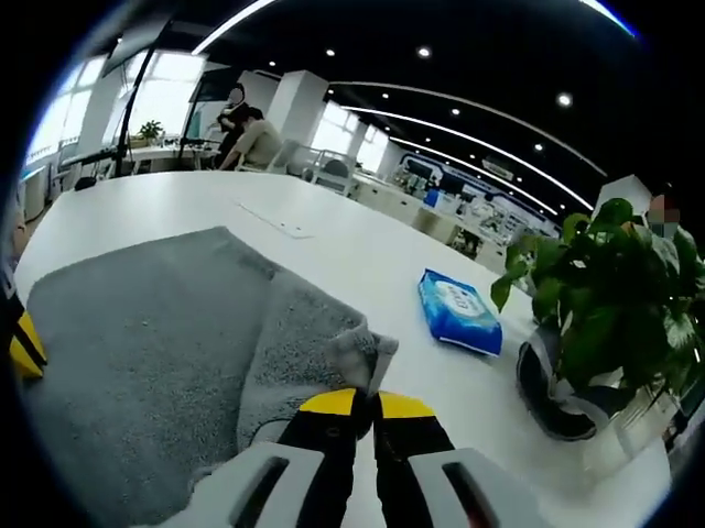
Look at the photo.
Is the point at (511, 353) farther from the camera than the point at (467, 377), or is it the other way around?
The point at (511, 353)
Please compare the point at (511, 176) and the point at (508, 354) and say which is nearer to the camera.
The point at (508, 354)
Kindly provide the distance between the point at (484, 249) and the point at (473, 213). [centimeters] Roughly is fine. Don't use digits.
Eighty-five centimetres
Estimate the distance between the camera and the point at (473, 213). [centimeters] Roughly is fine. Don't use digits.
Two hundred eighty-five centimetres
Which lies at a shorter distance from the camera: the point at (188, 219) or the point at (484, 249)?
The point at (188, 219)
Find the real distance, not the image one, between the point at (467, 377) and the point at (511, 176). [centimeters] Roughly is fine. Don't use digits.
Six hundred twenty-six centimetres
